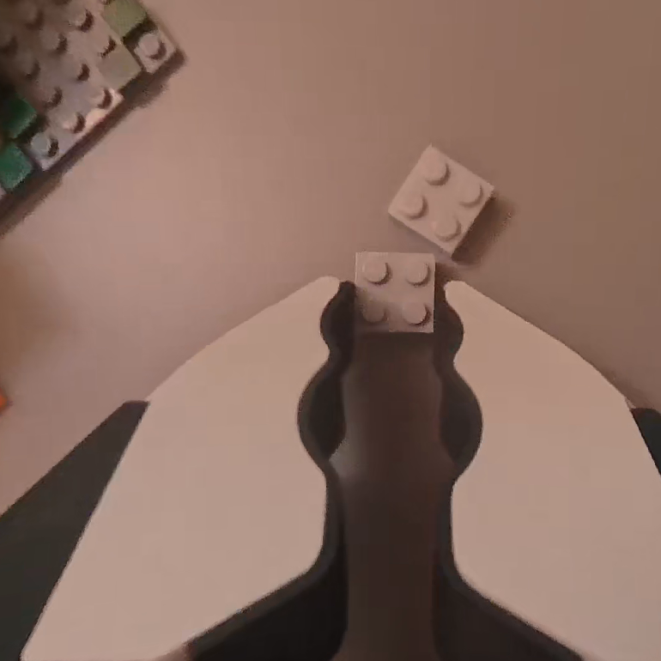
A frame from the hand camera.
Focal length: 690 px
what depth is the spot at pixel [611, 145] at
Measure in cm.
14.0 cm
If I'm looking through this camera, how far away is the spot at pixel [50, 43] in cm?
16.0 cm
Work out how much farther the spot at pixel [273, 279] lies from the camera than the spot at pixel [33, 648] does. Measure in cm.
8.7 cm
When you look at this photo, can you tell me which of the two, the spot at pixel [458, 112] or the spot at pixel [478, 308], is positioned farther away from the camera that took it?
The spot at pixel [458, 112]
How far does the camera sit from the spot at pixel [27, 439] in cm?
16.4 cm
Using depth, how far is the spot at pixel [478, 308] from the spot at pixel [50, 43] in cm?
11.4 cm
